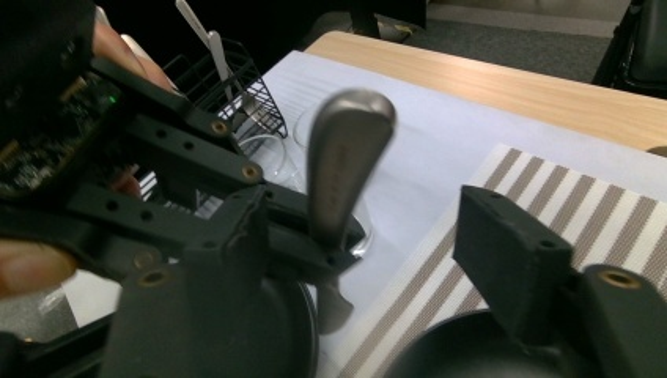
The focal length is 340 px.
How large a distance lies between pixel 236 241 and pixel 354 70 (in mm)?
487

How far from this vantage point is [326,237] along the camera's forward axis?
9.4cm

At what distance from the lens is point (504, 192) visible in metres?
0.333

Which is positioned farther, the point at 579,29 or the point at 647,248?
the point at 579,29

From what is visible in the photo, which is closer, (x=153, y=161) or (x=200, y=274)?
(x=200, y=274)

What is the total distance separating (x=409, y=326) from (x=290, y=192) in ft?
0.752

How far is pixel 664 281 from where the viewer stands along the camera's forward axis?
0.832 feet

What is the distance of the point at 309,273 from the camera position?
3.83 inches

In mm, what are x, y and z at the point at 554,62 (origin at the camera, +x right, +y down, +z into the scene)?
(834, -472, 1274)

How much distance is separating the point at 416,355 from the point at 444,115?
0.278m

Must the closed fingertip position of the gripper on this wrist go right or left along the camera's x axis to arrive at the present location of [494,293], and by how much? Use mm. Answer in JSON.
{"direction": "right", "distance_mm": 40}

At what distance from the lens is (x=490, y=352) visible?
250 mm

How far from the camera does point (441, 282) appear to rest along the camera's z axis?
302 millimetres

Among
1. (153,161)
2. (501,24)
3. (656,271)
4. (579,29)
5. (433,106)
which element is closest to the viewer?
(153,161)

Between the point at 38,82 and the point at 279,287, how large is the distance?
276mm

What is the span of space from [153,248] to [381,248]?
10.81 inches

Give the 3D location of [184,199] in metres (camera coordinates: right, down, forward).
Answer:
(-0.061, 0.005, 0.140)

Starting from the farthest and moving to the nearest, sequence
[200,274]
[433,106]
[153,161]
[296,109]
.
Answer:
[296,109] > [433,106] > [153,161] > [200,274]

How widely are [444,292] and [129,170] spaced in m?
0.265

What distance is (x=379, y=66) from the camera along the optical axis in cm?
54.5

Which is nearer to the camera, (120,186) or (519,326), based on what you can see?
(519,326)

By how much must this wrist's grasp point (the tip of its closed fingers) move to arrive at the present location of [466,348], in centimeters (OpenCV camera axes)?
(9.1, 11.4, 14.2)

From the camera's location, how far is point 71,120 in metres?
0.087

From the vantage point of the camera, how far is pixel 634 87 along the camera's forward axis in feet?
2.226

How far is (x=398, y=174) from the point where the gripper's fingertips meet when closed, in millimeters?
281

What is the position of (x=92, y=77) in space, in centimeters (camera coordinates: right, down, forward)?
(-6.7, -3.1, 9.4)

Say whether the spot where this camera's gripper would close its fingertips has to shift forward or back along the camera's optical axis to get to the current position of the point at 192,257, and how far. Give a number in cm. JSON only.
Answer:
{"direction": "back", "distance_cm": 3.5}
